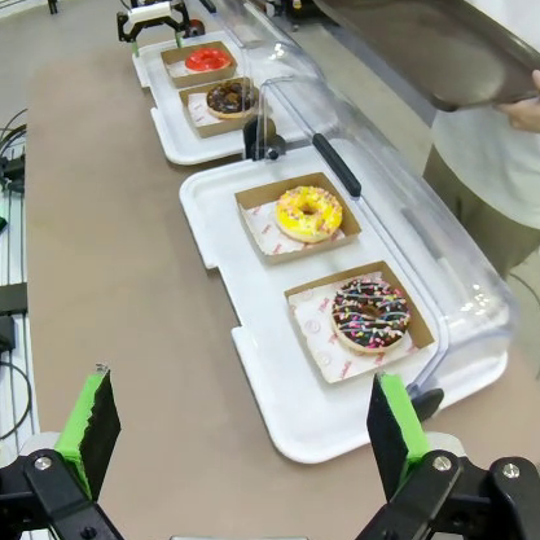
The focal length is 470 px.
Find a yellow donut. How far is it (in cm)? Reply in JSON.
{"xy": [307, 211], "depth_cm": 65.6}
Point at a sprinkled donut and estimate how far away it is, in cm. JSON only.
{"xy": [371, 310], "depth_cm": 52.7}
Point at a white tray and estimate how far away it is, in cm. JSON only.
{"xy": [316, 418], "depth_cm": 48.6}
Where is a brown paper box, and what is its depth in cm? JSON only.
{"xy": [259, 196], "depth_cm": 68.5}
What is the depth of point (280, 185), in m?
0.686
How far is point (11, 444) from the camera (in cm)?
63.4
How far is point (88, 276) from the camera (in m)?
0.645
